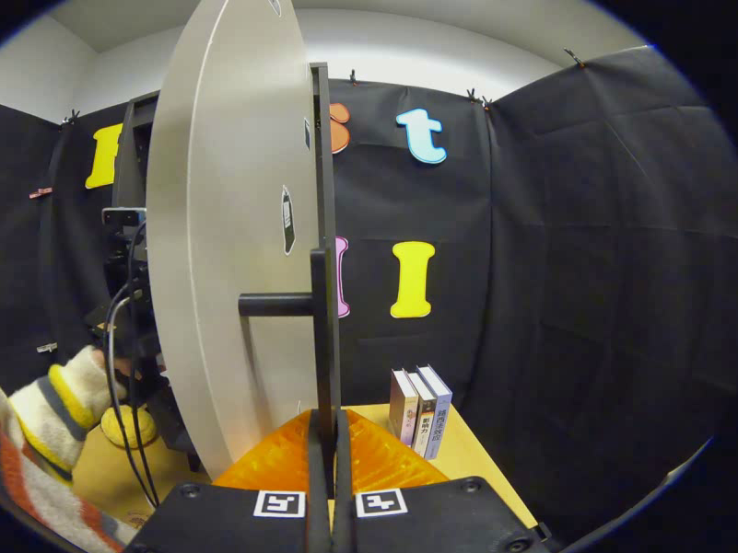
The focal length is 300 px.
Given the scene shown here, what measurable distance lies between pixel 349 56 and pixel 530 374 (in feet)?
1.489

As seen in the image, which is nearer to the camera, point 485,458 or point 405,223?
point 485,458

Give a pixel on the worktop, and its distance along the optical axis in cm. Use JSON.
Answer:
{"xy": [471, 456], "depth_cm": 15.9}

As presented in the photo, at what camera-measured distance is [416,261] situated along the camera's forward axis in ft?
0.946

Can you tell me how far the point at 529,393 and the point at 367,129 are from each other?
35.7cm

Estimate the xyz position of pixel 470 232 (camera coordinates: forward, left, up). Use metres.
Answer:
(0.293, -0.107, 0.052)

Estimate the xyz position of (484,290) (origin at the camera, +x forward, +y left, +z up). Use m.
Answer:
(0.301, -0.124, -0.016)

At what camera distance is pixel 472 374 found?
31.3cm

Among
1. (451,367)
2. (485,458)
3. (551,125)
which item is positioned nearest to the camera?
(485,458)

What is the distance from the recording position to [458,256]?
293 mm

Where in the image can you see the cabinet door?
(222, 245)

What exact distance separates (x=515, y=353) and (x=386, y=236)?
0.197 m

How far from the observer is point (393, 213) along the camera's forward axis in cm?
28.1

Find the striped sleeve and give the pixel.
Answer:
(38, 420)

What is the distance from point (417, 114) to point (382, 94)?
4.6 centimetres

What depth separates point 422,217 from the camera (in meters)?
0.285

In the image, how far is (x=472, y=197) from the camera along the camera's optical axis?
291 mm

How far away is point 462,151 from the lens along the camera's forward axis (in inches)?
11.22

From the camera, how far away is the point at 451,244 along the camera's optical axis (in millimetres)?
291
